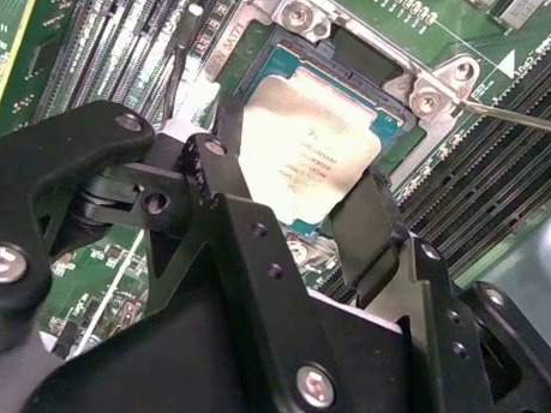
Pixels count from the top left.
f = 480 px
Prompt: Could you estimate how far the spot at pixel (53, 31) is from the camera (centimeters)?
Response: Its depth is about 12.3 cm.

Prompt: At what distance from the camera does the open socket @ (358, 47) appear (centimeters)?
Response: The camera is 13.7 cm from the open socket @ (358, 47).

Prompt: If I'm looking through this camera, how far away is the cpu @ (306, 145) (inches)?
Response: Its depth is about 5.8 in.

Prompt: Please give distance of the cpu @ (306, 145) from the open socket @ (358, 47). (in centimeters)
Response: Around 3.3 cm.

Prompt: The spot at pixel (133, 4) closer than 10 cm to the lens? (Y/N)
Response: N.

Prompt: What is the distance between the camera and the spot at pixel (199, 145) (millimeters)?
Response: I'd estimate 107 mm.

